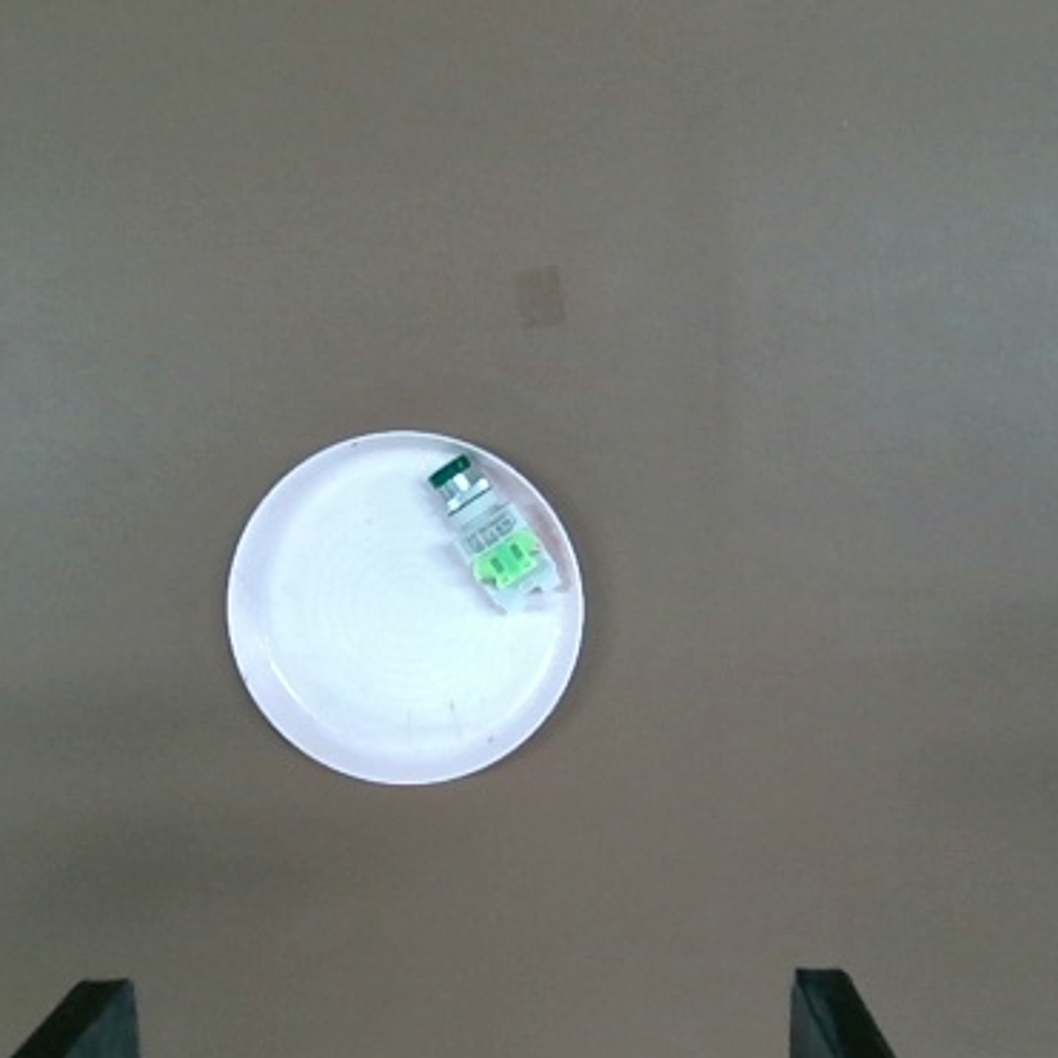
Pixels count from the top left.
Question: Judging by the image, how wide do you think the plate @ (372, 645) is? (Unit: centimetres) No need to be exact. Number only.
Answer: 19

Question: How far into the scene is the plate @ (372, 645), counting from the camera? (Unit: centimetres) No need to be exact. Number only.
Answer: 59

